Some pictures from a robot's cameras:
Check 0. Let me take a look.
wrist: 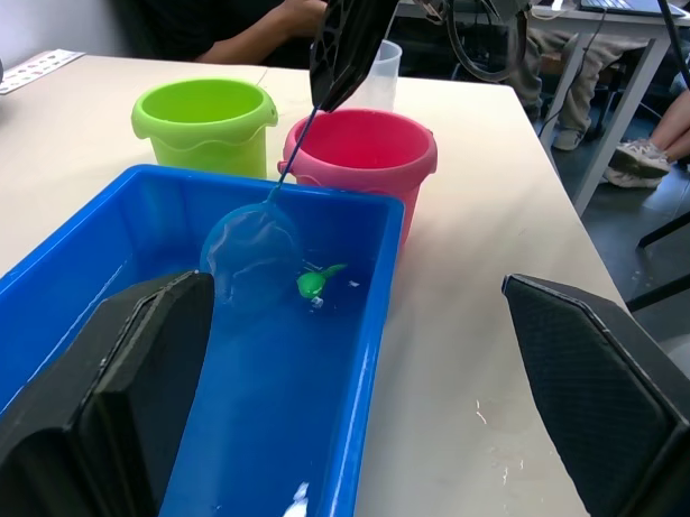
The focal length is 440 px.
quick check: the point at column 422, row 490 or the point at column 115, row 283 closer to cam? the point at column 422, row 490
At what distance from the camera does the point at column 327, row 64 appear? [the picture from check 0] ~239 millimetres
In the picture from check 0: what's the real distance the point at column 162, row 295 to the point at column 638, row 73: ~1178 millimetres
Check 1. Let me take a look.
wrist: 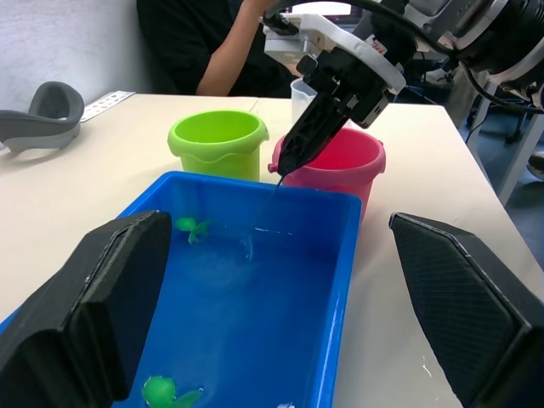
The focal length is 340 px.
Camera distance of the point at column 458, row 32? ~252 millimetres
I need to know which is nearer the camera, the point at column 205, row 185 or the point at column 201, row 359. the point at column 201, row 359
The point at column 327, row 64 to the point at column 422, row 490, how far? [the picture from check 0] ~229 millimetres
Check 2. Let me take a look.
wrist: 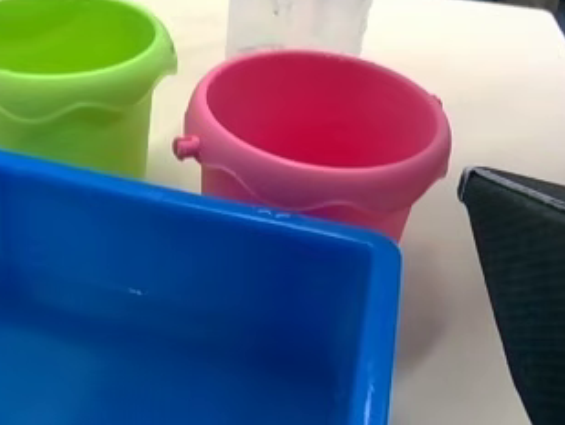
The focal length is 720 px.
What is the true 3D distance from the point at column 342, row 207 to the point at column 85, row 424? ~129 millimetres
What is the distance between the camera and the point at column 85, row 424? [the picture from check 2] ~263 millimetres
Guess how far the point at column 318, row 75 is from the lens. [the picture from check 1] ~236 millimetres
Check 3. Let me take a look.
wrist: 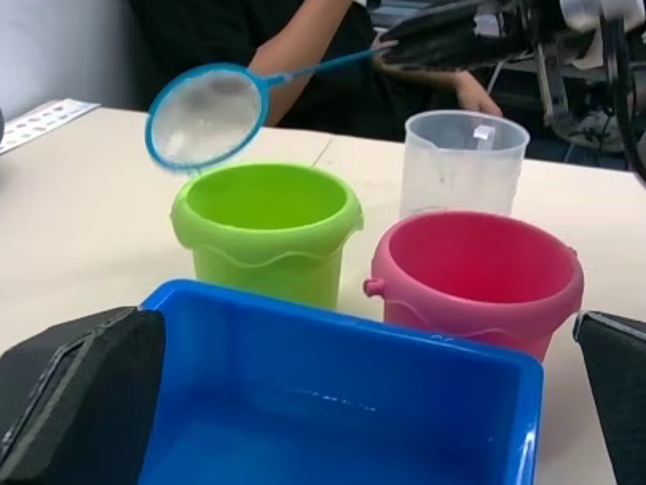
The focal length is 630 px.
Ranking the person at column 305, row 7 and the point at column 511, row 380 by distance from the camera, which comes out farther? the person at column 305, row 7
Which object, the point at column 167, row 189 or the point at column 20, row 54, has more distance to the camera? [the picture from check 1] the point at column 20, row 54
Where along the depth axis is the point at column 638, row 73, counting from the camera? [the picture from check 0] ~947 millimetres
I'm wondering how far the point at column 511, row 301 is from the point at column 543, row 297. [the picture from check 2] ~8 millimetres
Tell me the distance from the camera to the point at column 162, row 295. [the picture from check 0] ~73 millimetres
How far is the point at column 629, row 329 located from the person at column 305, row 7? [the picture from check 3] ~858 millimetres
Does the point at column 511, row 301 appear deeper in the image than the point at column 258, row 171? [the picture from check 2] no
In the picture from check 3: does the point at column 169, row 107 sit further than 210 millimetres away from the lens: yes
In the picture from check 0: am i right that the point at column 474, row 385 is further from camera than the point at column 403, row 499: yes
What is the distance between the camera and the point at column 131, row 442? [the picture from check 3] ~81 millimetres
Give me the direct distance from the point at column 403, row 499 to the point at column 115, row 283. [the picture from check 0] ~220 millimetres
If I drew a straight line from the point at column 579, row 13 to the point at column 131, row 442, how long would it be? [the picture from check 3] ~285 millimetres
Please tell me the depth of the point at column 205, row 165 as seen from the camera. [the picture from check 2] ~307 millimetres
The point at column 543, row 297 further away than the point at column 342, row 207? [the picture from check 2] no
